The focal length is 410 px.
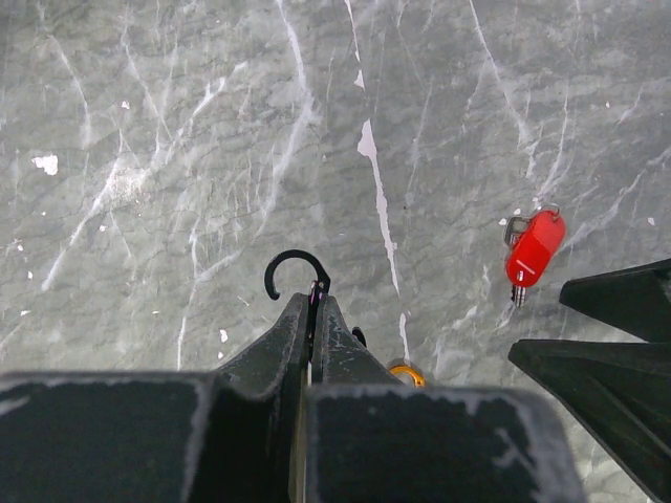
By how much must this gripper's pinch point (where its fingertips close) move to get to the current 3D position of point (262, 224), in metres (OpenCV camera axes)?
(-0.042, -0.035, 0.083)

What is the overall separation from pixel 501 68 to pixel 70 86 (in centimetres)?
24.7

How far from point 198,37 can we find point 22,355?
202 mm

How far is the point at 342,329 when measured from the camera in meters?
0.11

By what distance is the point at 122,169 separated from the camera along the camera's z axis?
227 mm

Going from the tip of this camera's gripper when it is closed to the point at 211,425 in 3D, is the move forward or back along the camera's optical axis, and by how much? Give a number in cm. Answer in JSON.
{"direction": "back", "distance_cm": 10.9}

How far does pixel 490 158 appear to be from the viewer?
0.790ft

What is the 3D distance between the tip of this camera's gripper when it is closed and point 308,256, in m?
0.09

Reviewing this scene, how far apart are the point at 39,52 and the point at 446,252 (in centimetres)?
25.4

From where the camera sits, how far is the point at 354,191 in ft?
0.77

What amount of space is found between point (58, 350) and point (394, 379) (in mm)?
222

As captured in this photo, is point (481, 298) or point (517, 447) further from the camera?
point (481, 298)

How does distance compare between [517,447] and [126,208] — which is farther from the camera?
[126,208]

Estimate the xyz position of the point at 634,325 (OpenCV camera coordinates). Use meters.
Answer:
(0.155, 0.037, 0.210)

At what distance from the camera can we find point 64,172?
0.23 meters

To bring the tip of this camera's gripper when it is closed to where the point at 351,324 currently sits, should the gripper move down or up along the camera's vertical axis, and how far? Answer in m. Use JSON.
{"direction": "down", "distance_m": 0.021}

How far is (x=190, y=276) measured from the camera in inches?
9.01

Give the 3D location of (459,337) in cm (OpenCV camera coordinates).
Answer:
(7.3, 4.9, 23.8)

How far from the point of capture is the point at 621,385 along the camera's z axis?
0.519ft

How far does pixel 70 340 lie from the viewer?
22.4 cm

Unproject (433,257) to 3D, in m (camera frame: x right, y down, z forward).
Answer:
(0.057, 0.002, 0.238)

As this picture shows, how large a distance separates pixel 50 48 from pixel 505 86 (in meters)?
0.26

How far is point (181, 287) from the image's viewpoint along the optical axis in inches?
9.00

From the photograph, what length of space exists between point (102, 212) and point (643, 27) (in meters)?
0.34

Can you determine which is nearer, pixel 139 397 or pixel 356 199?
pixel 139 397
